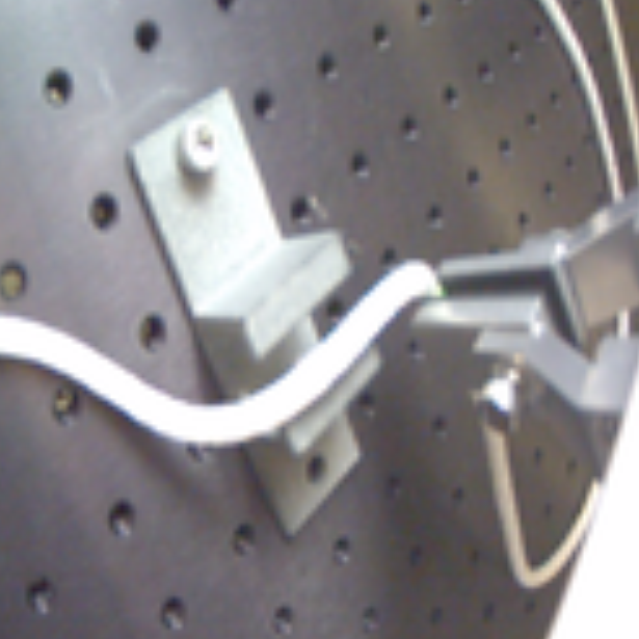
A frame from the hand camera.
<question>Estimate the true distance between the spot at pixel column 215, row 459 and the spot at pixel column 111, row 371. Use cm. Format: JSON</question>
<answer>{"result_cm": 3.4}</answer>
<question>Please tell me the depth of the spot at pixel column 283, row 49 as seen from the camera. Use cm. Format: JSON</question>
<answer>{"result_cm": 14.3}</answer>
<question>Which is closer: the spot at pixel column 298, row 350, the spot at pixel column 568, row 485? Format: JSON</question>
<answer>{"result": "spot at pixel column 298, row 350"}</answer>
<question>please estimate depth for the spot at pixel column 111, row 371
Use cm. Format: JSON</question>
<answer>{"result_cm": 11.3}</answer>
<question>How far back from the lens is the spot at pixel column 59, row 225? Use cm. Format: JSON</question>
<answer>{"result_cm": 11.0}</answer>
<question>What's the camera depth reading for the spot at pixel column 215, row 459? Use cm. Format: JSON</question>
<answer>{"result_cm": 13.4}</answer>
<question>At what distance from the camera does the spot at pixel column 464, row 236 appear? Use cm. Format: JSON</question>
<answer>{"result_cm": 18.8}</answer>
